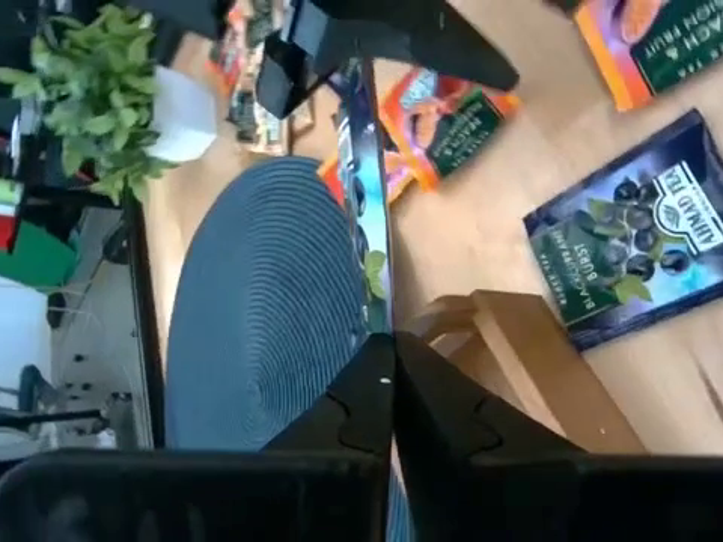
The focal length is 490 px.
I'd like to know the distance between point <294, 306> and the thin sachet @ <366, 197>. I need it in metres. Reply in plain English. Going straight from point <294, 306> to the thin sachet @ <366, 197> covers 0.243 metres.
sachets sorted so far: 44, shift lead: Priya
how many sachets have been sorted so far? 44 sachets
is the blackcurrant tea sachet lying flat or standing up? lying flat
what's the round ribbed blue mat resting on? The mat is resting on the light wooden table.
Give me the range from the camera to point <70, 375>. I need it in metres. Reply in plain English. As far as I can tell, point <70, 375> is 3.699 metres from the camera.
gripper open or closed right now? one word closed
